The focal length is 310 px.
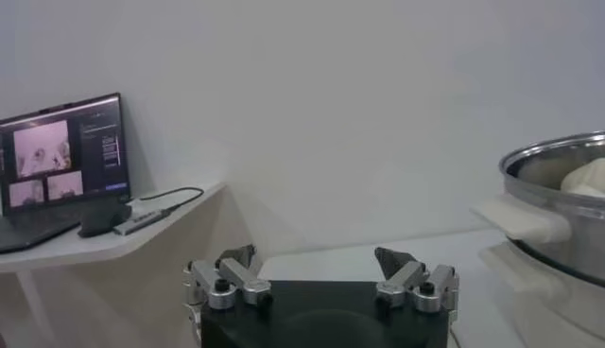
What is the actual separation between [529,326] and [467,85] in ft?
1.483

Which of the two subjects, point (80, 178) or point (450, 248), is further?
point (80, 178)

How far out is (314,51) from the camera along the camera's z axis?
65.6cm

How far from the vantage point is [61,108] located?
76.0 centimetres

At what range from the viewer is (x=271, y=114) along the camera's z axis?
27.43 inches

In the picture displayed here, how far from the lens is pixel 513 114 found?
61.8 centimetres

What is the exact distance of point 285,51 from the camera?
26.22 inches

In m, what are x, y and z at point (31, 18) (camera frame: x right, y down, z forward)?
(-0.659, -0.379, 0.747)

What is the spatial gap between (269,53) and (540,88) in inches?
21.56

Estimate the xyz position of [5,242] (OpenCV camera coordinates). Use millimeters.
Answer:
(-494, 111, 510)

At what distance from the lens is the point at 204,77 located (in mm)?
705

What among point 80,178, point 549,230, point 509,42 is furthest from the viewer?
point 80,178

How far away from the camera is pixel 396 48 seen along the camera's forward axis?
0.630 metres

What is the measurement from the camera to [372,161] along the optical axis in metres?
0.681

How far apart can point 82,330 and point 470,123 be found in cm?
119.0

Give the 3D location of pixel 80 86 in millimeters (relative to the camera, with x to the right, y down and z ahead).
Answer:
(-551, -219, 760)

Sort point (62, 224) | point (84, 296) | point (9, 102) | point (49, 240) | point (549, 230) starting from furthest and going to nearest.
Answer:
point (84, 296) > point (9, 102) > point (62, 224) > point (49, 240) > point (549, 230)

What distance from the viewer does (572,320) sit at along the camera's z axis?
0.917ft

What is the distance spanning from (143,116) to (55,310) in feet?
2.207

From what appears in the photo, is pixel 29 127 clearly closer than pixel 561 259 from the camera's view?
No

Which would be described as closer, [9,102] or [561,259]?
[561,259]

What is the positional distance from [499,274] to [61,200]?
0.894 meters

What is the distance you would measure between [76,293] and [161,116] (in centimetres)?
60.0
